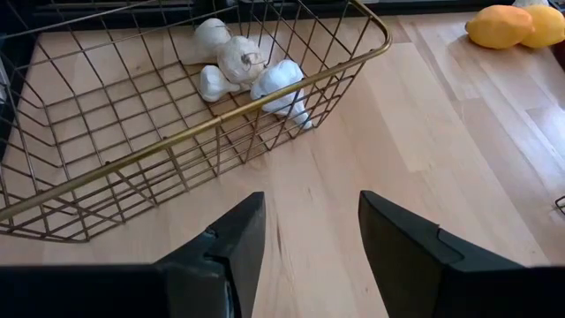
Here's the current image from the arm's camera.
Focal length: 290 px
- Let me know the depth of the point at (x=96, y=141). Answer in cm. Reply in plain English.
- It's roughly 27.3 centimeters from the lens.
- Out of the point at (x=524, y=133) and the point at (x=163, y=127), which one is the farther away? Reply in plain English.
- It would be the point at (x=524, y=133).
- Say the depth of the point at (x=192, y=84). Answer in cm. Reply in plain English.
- The camera is 32.0 centimeters from the point at (x=192, y=84).
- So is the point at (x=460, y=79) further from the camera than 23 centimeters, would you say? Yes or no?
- Yes
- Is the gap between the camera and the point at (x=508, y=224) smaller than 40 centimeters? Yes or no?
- Yes
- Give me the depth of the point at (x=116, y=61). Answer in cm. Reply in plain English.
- Estimated at 32.7 centimeters.
